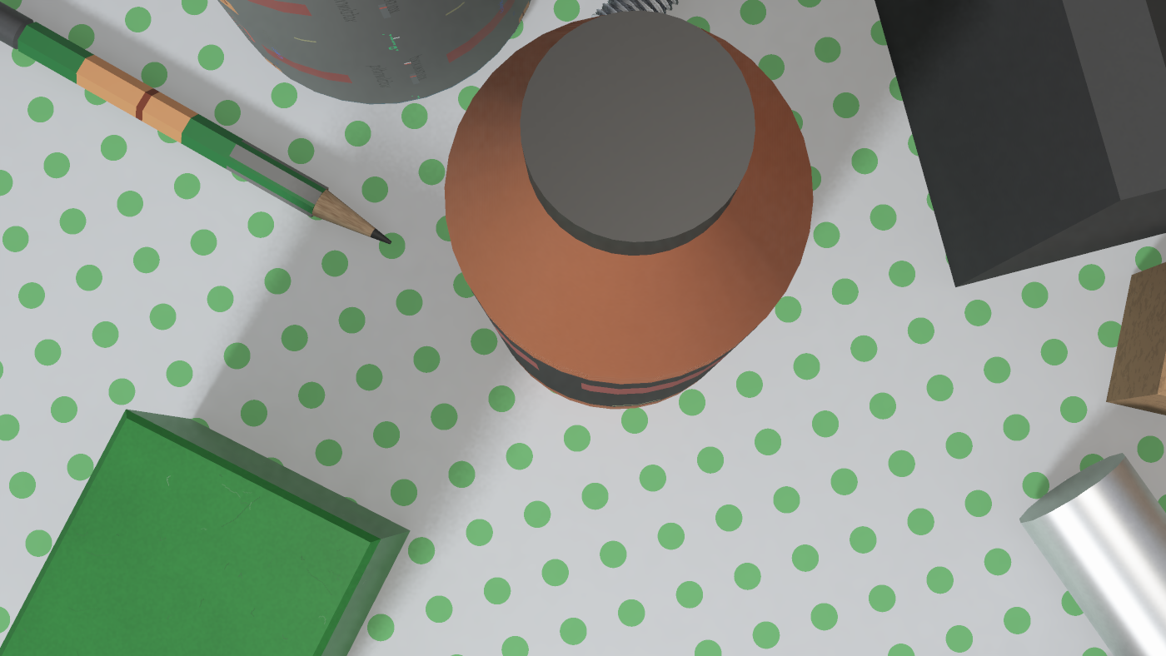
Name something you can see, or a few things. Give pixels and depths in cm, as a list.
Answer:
- pencil [178,121]: 37.9 cm

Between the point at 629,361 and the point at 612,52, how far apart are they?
0.06m

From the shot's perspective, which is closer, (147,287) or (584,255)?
(584,255)

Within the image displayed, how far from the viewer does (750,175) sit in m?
0.24

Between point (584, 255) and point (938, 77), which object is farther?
point (938, 77)

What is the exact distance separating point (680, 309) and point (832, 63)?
158 mm

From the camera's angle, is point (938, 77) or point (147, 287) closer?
point (938, 77)

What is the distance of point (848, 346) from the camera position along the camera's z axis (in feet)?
1.25

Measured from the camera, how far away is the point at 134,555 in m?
0.32

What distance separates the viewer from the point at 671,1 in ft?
1.24

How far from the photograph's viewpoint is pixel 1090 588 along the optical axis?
356 mm

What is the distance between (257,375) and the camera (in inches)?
15.02

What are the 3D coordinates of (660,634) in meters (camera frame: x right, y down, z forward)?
(0.017, 0.069, 0.376)

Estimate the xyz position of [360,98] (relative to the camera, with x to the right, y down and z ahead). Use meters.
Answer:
(-0.050, -0.052, 0.378)

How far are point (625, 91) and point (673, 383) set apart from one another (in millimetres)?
94

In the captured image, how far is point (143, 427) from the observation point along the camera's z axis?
1.066ft

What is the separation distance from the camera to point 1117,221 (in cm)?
30.8

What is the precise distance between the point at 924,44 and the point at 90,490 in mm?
193
